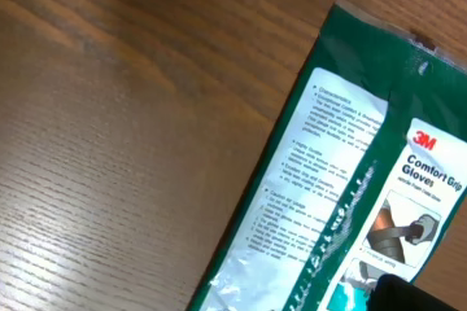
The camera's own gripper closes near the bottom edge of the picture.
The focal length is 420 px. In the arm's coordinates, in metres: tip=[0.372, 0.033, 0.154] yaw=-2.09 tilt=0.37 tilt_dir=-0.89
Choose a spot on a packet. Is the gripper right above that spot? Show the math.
Packet: at (391, 123)
Spot straight below the gripper: (137, 174)
Offset right in the picture ≈ 0.155 m
Offset up in the picture ≈ 0.032 m
Picture right, in the arm's axes = (cos(yaw), sin(yaw)) = (cos(-2.09), sin(-2.09)) = (-0.496, -0.868)
Picture up, in the arm's axes = (-sin(yaw), cos(yaw)) = (0.868, -0.496)
Move = offset right × picture right + offset up × picture up = 0.155 × (-0.496, -0.868) + 0.032 × (0.868, -0.496) = (-0.049, -0.150) m
New position = tip + move = (0.372, 0.033) + (-0.049, -0.150) = (0.323, -0.117) m
Distance to move = √((-0.049)² + (-0.150)²) = 0.158 m
Lined up (within 0.02 m)? 0.158 ≥ 0.02, so no
